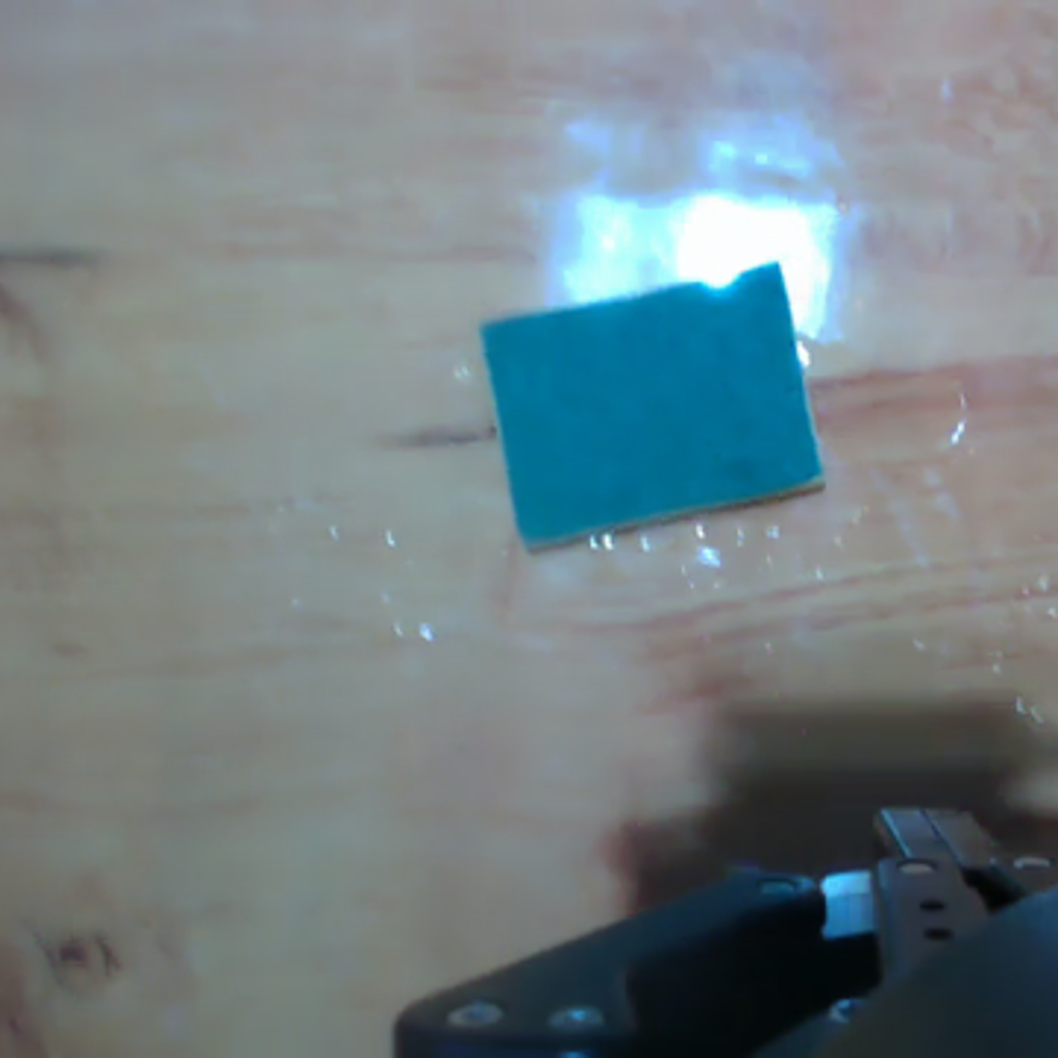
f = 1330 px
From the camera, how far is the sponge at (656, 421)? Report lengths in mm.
Around 401 mm
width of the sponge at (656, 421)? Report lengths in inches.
Around 3.7 in
